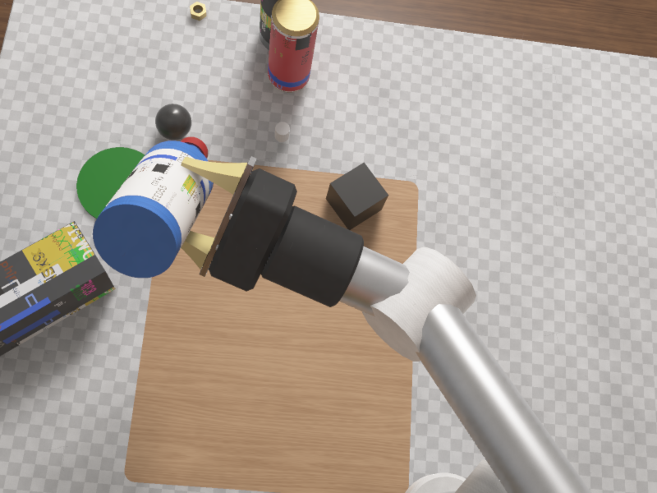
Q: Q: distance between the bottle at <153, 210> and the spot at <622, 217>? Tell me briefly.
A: approx 63.6 centimetres
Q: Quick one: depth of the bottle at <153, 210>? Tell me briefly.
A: It's 60.5 centimetres away.
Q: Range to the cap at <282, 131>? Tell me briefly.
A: Its depth is about 96.4 centimetres.
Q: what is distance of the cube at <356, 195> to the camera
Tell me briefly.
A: Close to 91.6 centimetres.
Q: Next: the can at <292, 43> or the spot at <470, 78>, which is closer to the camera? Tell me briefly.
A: The can at <292, 43> is closest.
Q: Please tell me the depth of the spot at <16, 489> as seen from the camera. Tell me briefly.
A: The spot at <16, 489> sits about 82.7 centimetres away.
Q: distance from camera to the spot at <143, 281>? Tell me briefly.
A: About 90.9 centimetres from the camera.
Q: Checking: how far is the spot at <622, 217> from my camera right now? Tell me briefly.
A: The spot at <622, 217> sits about 100.0 centimetres away.
